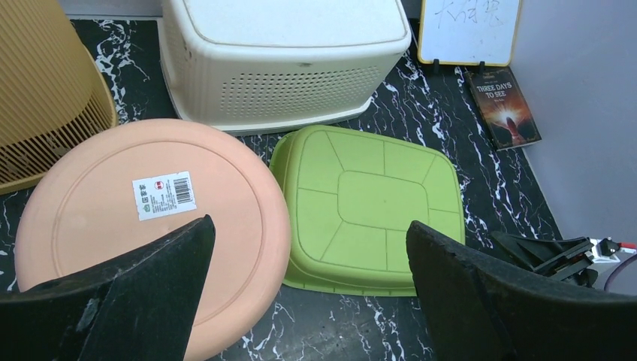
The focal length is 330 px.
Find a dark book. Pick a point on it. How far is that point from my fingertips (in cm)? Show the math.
Where the fingertips would meet: pixel (308, 224), depth ≈ 14.9 cm
Dark book: pixel (496, 92), depth ≈ 80.3 cm
Ahead = object depth − fingertip depth = 80.3 − 14.9 = 65.4 cm
Right of the fingertips ≈ 46.2 cm
Down from the fingertips ≈ -24.7 cm
Total distance = √(ahead² + right² + down²) = √(65.4² + 46.2² + (-24.7)²) = 83.8 cm
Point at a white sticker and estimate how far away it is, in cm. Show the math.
Location: (164, 195)
Edges: (160, 176), (168, 215)
Span in the image = √((168 − 160)² + (215 − 176)²) = 40 px
True span ≈ 3.3 cm
Distance = focal length × true span ÷ span in the image = 330 × 3.3 ÷ 40 = 27.2 cm
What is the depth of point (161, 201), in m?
0.258
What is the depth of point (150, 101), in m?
0.529
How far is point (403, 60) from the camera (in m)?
0.749
